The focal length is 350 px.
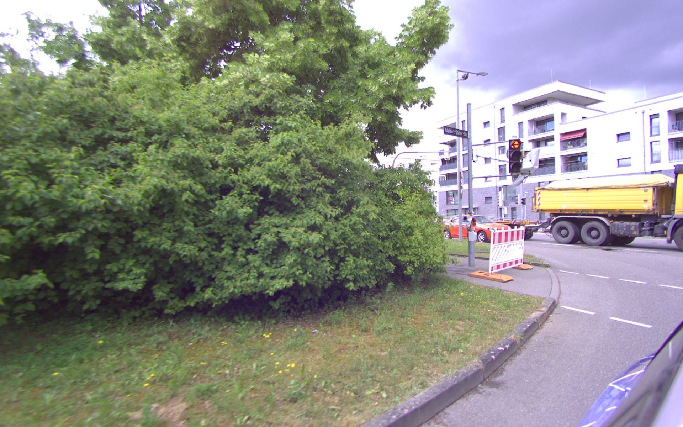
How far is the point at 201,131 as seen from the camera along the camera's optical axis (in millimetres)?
5078

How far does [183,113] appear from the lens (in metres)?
5.15

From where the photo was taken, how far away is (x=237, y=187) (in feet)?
15.9

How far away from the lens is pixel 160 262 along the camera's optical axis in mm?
4247

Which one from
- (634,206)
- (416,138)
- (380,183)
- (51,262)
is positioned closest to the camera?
(51,262)

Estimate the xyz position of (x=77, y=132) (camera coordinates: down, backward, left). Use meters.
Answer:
(-0.95, -4.52, 3.32)

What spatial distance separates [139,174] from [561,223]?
1847 cm

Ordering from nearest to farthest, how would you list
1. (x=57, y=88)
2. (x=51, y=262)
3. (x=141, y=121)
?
1. (x=57, y=88)
2. (x=51, y=262)
3. (x=141, y=121)

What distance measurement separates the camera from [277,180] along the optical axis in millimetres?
4791

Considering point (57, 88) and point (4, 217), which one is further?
point (57, 88)

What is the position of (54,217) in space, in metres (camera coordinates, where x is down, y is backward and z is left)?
(0.08, -3.63, 2.90)

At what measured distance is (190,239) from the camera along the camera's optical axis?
433 centimetres

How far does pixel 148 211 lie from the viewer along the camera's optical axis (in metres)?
4.36

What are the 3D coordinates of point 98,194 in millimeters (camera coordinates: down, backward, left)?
(-147, -3726, 2521)

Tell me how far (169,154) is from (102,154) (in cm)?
101

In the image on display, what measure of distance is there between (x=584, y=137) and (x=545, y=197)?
123 feet

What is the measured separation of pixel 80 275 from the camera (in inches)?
178

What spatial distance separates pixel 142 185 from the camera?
3.62 meters

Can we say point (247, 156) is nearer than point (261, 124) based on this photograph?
Yes

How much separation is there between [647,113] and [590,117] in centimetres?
582

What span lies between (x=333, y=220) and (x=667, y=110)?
4845 cm

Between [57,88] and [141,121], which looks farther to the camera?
[141,121]

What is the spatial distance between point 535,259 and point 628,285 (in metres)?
2.86
